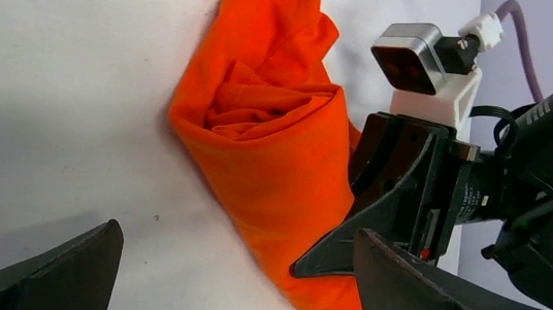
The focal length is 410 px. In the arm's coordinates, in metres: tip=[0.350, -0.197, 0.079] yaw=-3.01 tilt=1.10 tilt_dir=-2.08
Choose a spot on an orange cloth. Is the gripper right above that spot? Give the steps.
Orange cloth: at (259, 116)
Spot straight below the gripper: (135, 214)
Offset right in the image ≈ 0.051 m
Offset up in the image ≈ 0.048 m
Image right, in the arm's axes = (cos(yaw), sin(yaw)) = (cos(-3.01), sin(-3.01)) = (-0.991, -0.131)
Image up, in the arm's axes = (-sin(yaw), cos(yaw)) = (0.131, -0.991)
Move = offset right · image right + offset up · image up = 0.051 · (-0.991, -0.131) + 0.048 · (0.131, -0.991) = (-0.044, -0.054) m
Goal = tip + move = (0.350, -0.197) + (-0.044, -0.054) = (0.306, -0.251) m
Length of the move = √((-0.044)² + (-0.054)²) = 0.070 m
Lined up (within 0.02 m)? 0.070 ≥ 0.02, so no
